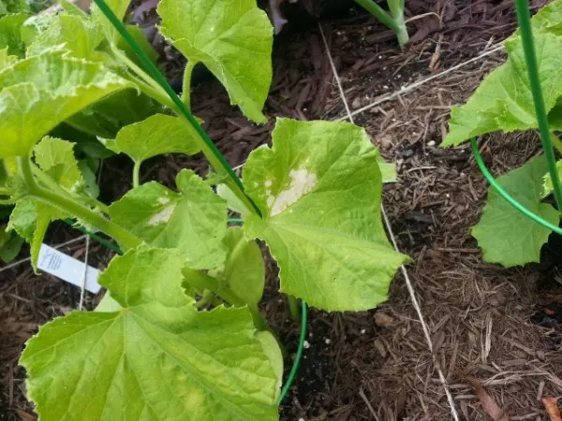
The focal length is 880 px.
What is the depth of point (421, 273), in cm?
70.4
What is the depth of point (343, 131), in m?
0.588
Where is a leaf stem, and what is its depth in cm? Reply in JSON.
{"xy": [75, 208], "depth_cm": 52.6}
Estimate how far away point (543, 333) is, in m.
0.650
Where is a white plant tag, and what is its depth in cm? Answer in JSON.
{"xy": [67, 268], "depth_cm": 78.4}
